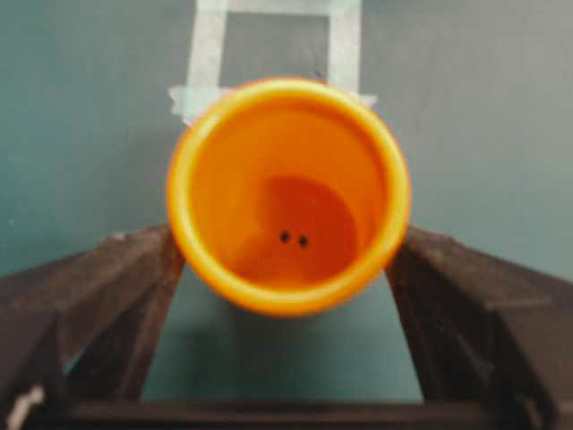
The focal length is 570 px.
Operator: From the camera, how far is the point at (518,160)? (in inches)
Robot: Maybe 7.7 in.
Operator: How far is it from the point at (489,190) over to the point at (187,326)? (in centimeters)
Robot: Looks like 10.9 cm.
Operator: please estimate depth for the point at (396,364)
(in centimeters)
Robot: About 17.0 cm.
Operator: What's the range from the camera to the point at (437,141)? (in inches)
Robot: I'd say 7.8 in.
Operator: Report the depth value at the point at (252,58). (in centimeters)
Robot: The depth is 21.2 cm.
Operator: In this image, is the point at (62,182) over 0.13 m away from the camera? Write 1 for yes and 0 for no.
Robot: 1
